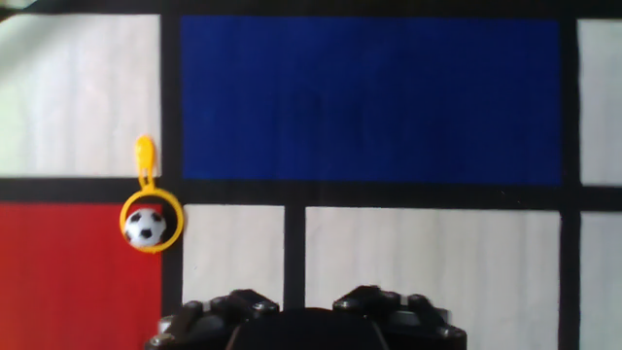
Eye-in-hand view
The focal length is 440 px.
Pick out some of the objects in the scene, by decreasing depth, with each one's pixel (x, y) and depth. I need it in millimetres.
- yellow plastic ring: [165, 195]; 425 mm
- small soccer ball: [144, 227]; 394 mm

